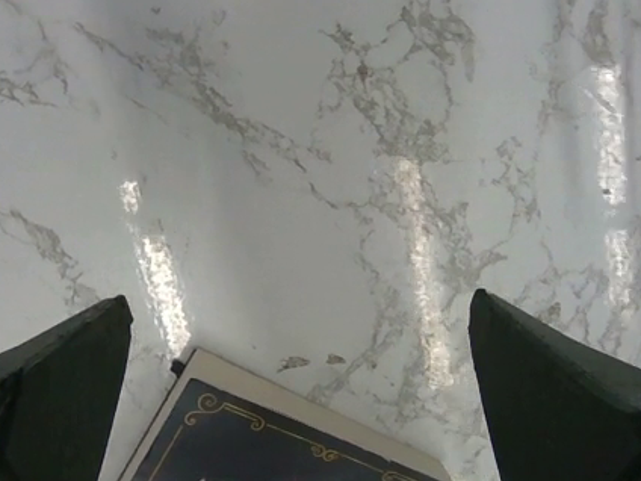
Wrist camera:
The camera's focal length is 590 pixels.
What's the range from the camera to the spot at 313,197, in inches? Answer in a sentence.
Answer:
Measured from the camera, the spot at 313,197 is 10.6 inches away.
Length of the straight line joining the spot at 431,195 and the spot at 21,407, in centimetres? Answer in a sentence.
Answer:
Measured point to point, the spot at 431,195 and the spot at 21,407 are 21.6 centimetres apart.
